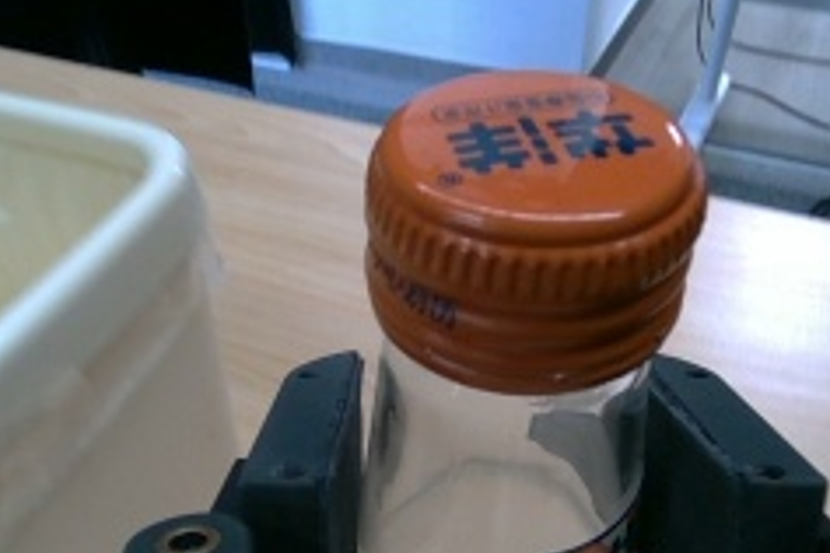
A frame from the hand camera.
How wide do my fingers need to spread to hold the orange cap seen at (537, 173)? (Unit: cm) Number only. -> 2.9
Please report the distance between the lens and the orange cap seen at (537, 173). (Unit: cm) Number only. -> 6.8
